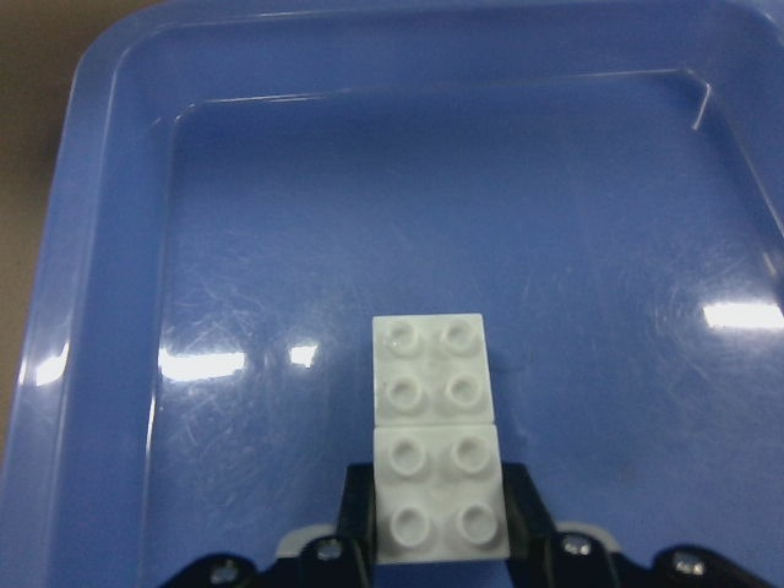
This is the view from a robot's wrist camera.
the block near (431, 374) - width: 3.2 cm.
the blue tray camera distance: 21.2 cm.
